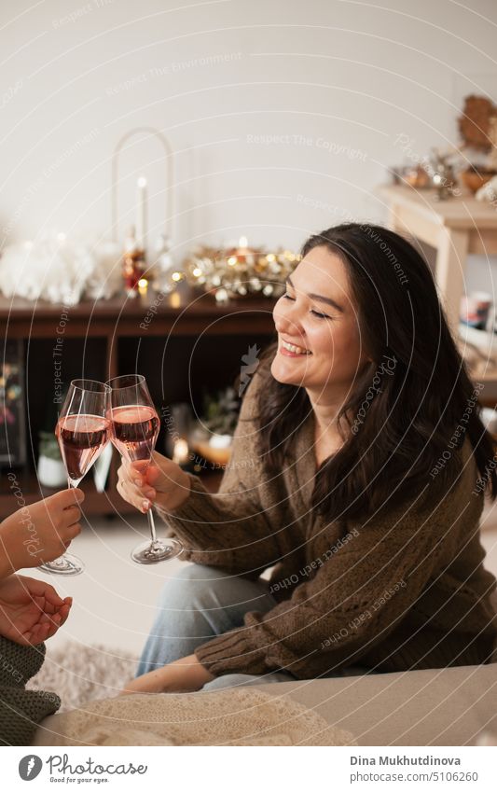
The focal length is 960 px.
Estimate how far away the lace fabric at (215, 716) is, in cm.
104.5
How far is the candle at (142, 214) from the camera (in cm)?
197.9
